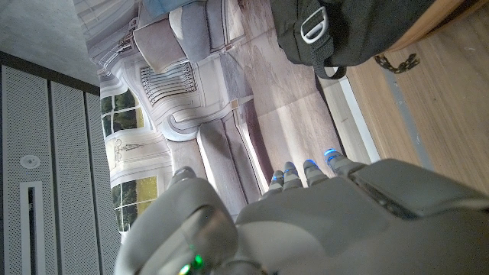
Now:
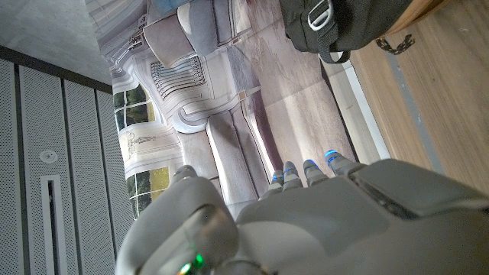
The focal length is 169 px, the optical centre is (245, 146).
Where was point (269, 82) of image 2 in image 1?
[262, 92]
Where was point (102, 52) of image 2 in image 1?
[90, 54]
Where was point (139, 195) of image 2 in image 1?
[125, 206]
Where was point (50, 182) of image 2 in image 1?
[31, 189]
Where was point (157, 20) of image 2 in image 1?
[148, 24]
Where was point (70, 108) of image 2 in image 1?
[56, 110]
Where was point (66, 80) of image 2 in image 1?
[53, 82]
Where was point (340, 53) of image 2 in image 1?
[335, 68]
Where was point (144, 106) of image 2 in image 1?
[133, 112]
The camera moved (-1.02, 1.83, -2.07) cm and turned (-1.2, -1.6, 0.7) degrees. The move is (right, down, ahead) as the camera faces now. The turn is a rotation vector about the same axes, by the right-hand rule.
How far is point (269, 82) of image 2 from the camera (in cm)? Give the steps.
In image 1: (262, 92)
Lens distortion: small, but non-square pixels can throw off triangulation
Estimated depth ≈ 49.0 cm
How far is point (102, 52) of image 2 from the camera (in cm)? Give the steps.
In image 1: (90, 54)
Lens distortion: small, but non-square pixels can throw off triangulation
Estimated depth ≈ 78.2 cm
